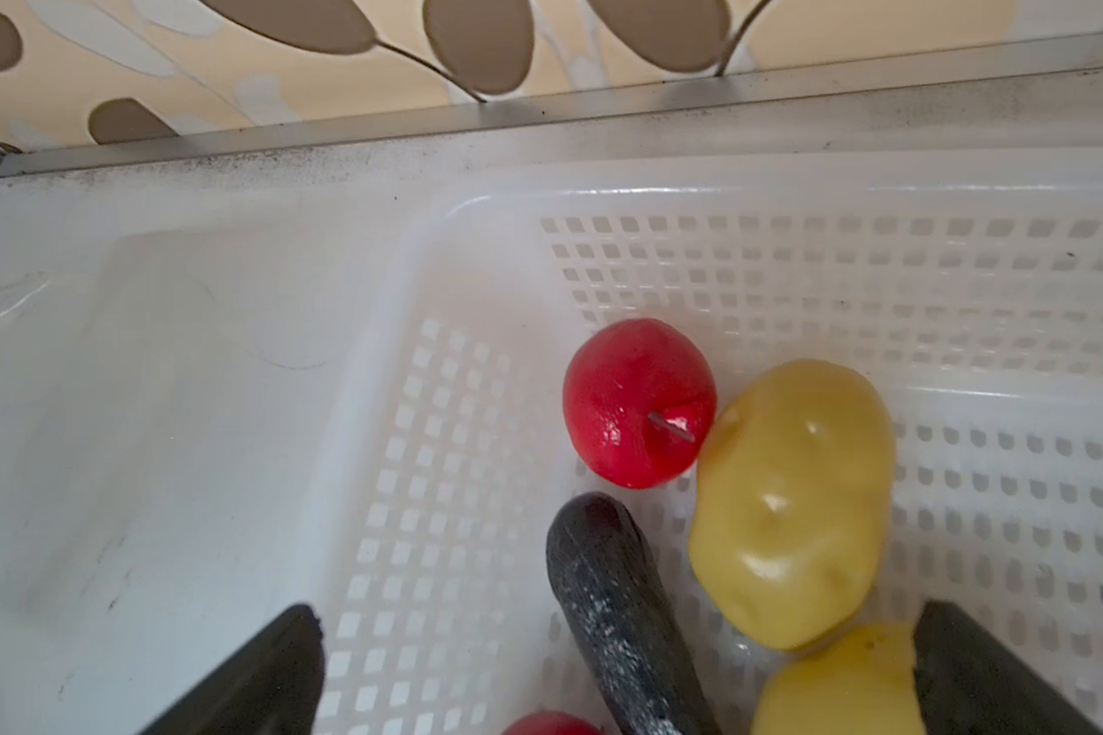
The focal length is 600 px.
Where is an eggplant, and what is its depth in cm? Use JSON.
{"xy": [632, 647], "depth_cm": 20.9}
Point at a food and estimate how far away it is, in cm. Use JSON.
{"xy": [787, 501], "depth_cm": 19.6}
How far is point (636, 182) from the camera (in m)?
0.20
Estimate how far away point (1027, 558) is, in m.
0.22
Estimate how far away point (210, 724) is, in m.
0.07
